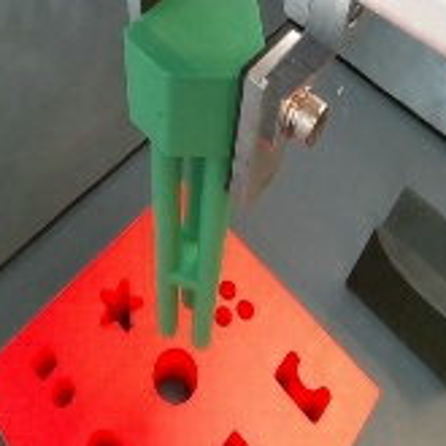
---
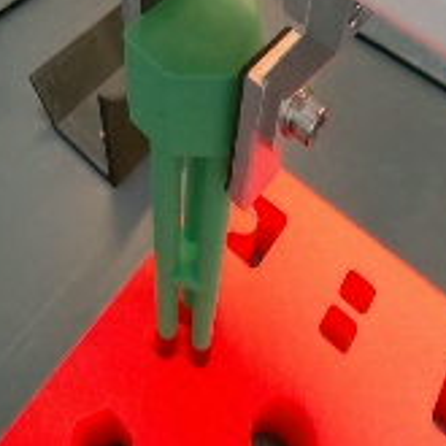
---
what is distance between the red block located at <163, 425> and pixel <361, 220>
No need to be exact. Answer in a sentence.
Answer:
distance from the red block located at <163, 425> to pixel <361, 220> is roughly 9in
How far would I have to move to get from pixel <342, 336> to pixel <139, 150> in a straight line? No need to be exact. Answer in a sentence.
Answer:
The real-world distance between pixel <342, 336> and pixel <139, 150> is approximately 8in.
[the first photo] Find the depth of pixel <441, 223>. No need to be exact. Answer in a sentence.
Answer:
The picture puts pixel <441, 223> at a depth of 18in.
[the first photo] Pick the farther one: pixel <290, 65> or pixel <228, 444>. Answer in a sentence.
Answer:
Measured from the camera, the farther of pixel <290, 65> and pixel <228, 444> is pixel <228, 444>.
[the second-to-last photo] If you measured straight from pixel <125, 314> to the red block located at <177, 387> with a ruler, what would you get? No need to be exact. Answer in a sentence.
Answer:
distance from pixel <125, 314> to the red block located at <177, 387> is roughly 3in
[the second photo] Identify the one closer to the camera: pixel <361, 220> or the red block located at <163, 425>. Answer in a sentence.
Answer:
For pixel <361, 220> versus the red block located at <163, 425>, closer to the camera is the red block located at <163, 425>.
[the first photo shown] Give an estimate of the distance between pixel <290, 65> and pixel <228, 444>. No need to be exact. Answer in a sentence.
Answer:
Measured point to point, pixel <290, 65> and pixel <228, 444> are 11in apart.
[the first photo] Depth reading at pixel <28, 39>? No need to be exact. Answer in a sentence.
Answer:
From the lens, pixel <28, 39> is about 15in away.
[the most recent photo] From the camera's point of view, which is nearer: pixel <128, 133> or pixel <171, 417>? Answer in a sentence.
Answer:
Looking at pixel <128, 133> and pixel <171, 417>, the camera sits closer to pixel <171, 417>.
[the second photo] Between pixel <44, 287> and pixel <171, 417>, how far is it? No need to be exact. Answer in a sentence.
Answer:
The 3D distance between pixel <171, 417> and pixel <44, 287> comes to 5in.
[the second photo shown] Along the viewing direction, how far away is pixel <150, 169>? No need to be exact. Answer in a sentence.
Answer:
Measured from the camera, pixel <150, 169> is 14in away.
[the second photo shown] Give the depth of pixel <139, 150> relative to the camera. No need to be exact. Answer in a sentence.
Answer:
Pixel <139, 150> has a depth from the camera of 14in.
